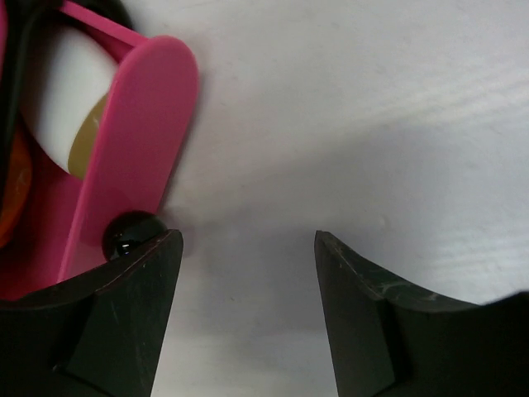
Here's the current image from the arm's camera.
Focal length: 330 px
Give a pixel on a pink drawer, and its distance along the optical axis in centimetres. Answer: (136, 141), 14 centimeters
